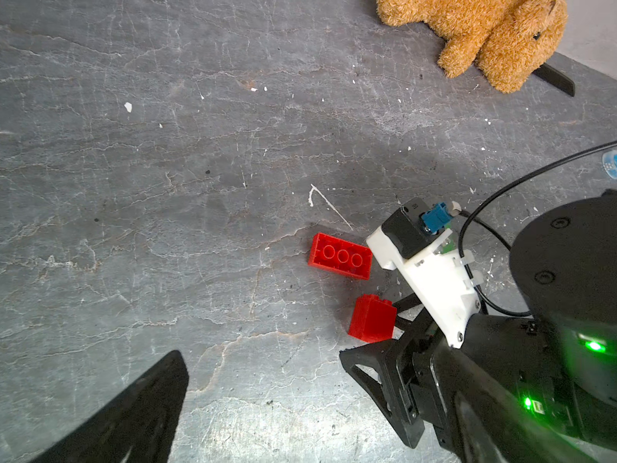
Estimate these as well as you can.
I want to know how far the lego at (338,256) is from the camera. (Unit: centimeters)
27.5
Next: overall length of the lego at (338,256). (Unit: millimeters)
67
